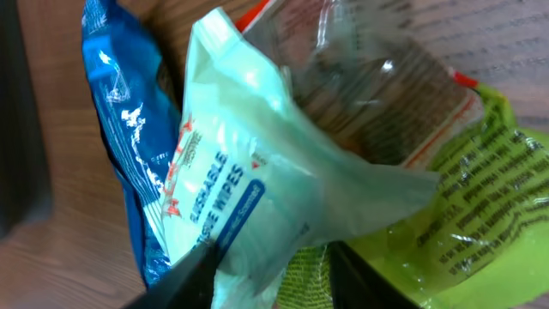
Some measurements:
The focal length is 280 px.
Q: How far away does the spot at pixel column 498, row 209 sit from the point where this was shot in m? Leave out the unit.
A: 0.088
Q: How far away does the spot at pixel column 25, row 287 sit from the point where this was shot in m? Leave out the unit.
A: 0.364
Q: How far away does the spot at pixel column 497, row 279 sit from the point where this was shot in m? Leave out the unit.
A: 0.091
